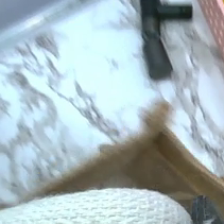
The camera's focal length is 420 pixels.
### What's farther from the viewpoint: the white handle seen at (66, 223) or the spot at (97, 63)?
The spot at (97, 63)

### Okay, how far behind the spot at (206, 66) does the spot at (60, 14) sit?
7.6 cm

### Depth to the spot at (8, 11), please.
57.3 cm

